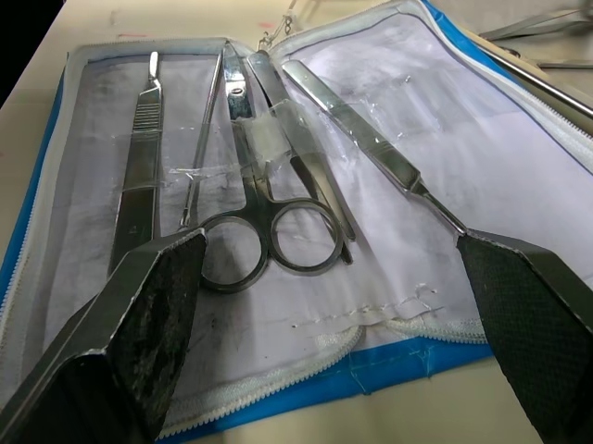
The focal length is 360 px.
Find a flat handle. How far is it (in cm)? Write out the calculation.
Location: (140, 157)
Endpoints: (127, 162), (159, 166)
Size in pixels = √((159 - 127)² + (166 - 162)²) = 32 px
Physical size ≈ 1.0 cm
Depth = focal length × physical size / size in pixels = 360 × 1.0 / 32 = 11.2 cm
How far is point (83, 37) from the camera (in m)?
0.169
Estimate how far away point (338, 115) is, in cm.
12.9
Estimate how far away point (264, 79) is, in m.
0.147
